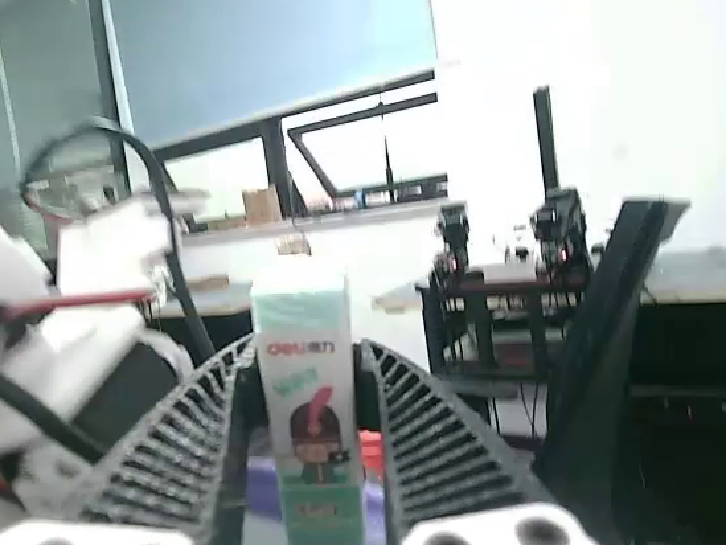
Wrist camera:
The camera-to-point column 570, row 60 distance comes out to 1.62 m.
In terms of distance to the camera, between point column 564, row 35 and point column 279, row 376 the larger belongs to point column 564, row 35.
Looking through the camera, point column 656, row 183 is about 1.60 m away.
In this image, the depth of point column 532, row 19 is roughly 1.64 m.
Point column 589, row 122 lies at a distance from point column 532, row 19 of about 0.32 m.
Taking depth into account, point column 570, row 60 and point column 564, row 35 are 0.07 m apart.
